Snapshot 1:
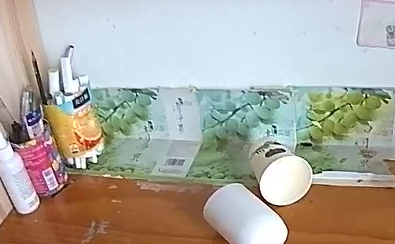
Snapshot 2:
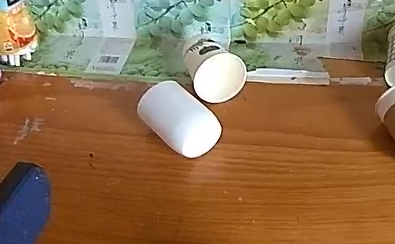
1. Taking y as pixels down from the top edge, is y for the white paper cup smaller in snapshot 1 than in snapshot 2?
no
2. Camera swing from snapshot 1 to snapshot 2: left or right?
right
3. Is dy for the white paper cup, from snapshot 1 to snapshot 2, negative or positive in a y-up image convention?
positive
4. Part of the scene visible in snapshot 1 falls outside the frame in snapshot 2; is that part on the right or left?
left
